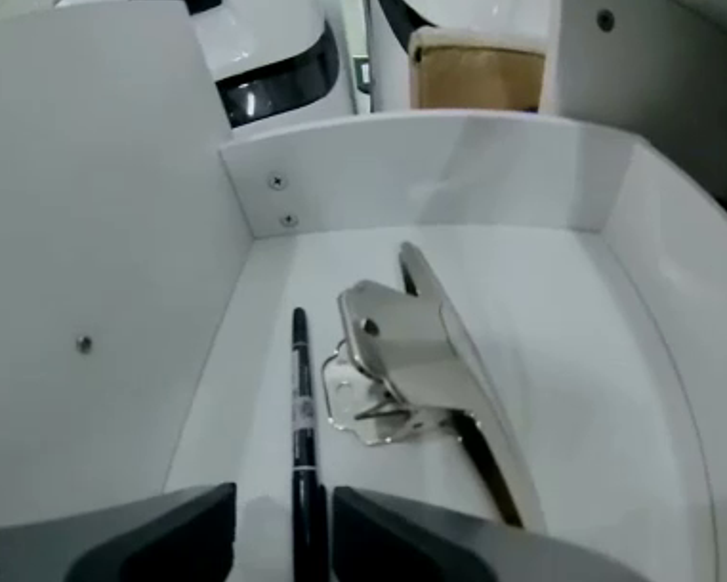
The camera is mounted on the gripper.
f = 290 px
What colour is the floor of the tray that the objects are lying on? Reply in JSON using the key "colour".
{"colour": "white"}

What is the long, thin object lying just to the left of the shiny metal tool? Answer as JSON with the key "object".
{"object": "pen"}

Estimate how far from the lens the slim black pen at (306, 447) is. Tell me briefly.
That's 109 mm.

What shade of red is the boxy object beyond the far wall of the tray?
It's brown, not red.

